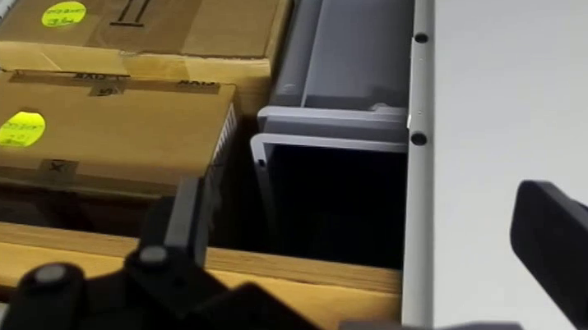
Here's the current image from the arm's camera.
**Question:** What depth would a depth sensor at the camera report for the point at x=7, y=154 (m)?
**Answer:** around 0.675 meters

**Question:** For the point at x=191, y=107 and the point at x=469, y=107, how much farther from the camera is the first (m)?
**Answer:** around 0.134 meters

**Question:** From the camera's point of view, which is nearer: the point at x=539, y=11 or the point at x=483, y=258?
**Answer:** the point at x=483, y=258

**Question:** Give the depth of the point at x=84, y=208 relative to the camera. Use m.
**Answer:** around 0.660 meters

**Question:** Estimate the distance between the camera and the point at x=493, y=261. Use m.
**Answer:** around 0.472 meters

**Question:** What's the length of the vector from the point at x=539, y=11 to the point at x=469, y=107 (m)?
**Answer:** around 0.170 meters

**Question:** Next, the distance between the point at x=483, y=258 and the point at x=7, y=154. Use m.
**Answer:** around 0.554 meters

